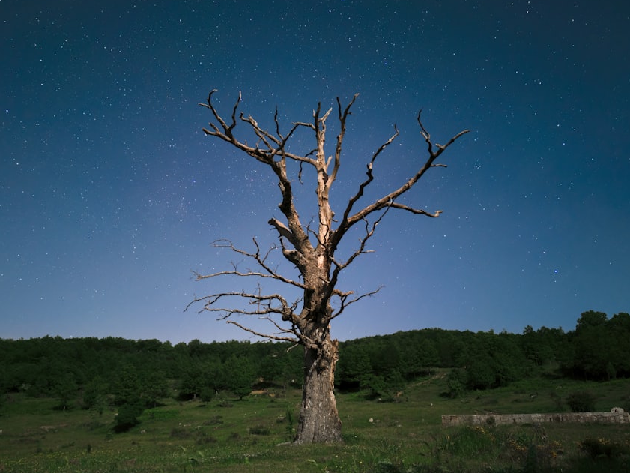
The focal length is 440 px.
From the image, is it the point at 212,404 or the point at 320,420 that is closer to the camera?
the point at 320,420

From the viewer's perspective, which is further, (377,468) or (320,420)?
(320,420)

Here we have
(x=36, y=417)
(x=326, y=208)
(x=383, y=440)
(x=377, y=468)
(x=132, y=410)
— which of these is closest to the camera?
(x=377, y=468)

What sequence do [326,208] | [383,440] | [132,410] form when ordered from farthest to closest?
[132,410] > [326,208] > [383,440]

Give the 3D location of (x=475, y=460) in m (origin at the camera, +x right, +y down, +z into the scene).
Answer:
(3.26, 4.56, 9.09)

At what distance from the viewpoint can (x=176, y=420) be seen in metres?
62.8

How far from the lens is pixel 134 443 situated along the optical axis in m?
39.6

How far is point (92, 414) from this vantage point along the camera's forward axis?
74.2 m

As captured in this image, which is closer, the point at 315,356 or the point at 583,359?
the point at 315,356

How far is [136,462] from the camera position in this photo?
38.1 feet

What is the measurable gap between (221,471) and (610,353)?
8325cm

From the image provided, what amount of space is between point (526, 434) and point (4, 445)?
50902 millimetres

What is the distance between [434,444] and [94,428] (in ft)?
202

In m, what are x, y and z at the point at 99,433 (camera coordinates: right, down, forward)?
(-27.56, 25.12, 55.33)

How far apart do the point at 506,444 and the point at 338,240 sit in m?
8.99

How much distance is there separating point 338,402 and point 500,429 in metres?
70.3

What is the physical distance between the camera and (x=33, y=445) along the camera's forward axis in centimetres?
4264

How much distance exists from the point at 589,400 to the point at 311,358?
3163 cm

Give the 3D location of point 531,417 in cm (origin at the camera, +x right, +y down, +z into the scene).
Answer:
(1261, 1054, 2615)

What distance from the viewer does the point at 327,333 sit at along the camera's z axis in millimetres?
16815

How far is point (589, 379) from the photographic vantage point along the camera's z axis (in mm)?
75786

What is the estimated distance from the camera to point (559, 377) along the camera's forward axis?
81.0 m

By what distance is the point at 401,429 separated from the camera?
23830mm
